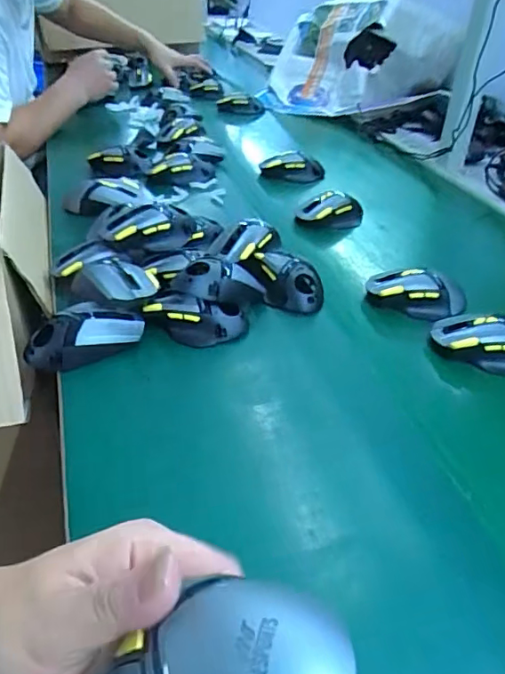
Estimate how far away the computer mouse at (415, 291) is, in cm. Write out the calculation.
Edge pixels: (368, 279), (466, 308)
Real span ≈ 12.0 cm
Apparent span = √((466 − 368)² + (308 − 279)²) = 102 px
Focal length ≈ 520 px
Distance from the camera = focal length × real span / apparent span = 520 × 12.0 / 102 = 61.2 cm
